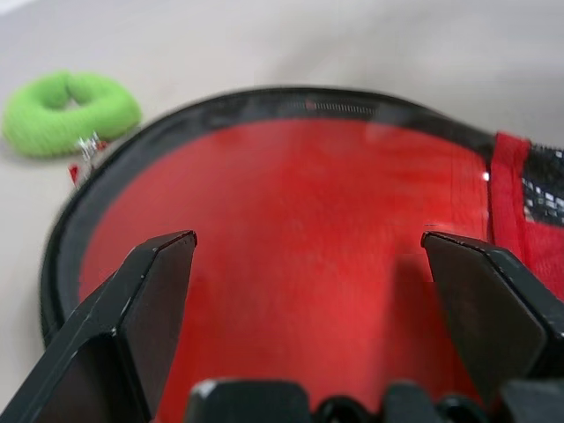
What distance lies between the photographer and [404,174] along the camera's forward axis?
0.14m

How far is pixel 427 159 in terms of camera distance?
0.485 feet

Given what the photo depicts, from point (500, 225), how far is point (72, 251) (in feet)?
0.49

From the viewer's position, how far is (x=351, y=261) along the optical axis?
0.12 meters

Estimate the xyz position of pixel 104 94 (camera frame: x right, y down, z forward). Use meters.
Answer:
(-0.105, -0.070, 0.202)

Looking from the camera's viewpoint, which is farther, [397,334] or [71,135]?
[71,135]

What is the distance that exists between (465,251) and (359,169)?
0.235 ft

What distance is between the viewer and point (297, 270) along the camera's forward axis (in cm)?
11.5

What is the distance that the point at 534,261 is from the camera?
4.33 inches

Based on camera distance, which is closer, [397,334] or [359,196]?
[397,334]

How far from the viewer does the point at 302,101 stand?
0.580 feet

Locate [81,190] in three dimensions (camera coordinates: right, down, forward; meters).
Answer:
(-0.080, -0.009, 0.137)

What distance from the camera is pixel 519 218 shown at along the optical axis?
12.6 cm

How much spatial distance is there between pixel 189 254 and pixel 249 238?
3.1 cm

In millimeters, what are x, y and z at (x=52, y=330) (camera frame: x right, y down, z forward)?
(-65, 33, 97)

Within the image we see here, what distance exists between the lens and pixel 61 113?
187 mm

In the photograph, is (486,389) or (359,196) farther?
(359,196)

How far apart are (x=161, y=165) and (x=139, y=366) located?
0.11 m

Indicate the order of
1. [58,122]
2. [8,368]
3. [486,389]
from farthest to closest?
[58,122] > [8,368] > [486,389]

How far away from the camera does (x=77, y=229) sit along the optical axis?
125mm

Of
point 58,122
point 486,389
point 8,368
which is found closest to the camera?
point 486,389

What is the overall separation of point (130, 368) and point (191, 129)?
0.13m
